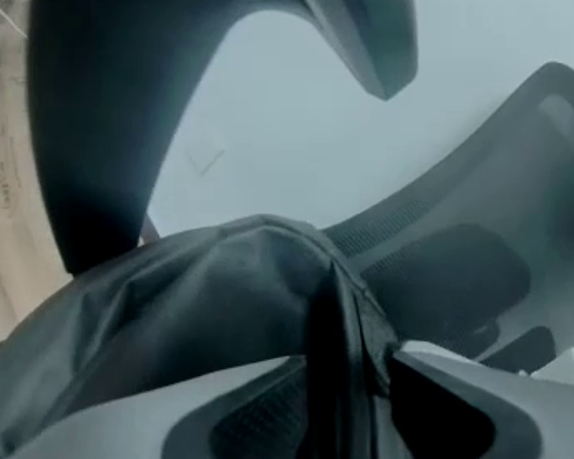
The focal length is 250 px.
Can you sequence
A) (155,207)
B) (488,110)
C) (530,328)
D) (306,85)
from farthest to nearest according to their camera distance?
(155,207) > (306,85) > (488,110) > (530,328)

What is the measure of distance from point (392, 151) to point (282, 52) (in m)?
0.29

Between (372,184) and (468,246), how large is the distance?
0.593 ft

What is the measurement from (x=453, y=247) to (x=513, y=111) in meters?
0.21

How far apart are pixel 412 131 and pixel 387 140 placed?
4.2 centimetres

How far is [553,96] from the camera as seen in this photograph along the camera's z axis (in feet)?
0.68

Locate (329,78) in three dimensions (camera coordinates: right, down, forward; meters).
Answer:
(0.066, -0.268, 0.401)

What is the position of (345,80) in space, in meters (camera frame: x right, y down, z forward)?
(0.093, -0.260, 0.389)

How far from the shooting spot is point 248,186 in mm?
492

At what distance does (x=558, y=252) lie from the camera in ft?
0.69

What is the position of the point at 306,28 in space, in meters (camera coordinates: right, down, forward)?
(0.021, -0.376, 0.400)

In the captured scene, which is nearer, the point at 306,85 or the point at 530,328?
the point at 530,328

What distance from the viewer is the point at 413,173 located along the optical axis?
35.1 cm

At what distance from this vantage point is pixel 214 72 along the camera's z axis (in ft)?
1.63

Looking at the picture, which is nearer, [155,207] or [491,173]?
[491,173]

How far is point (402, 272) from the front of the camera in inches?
11.18

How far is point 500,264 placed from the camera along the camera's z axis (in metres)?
0.24

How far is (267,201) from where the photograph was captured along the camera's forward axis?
47.4cm

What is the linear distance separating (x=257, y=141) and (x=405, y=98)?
277 mm

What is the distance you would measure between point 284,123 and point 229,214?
210mm

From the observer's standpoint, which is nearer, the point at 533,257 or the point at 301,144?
the point at 533,257

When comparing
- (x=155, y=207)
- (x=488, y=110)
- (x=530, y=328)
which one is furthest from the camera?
(x=155, y=207)

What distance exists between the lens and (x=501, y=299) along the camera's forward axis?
0.24m
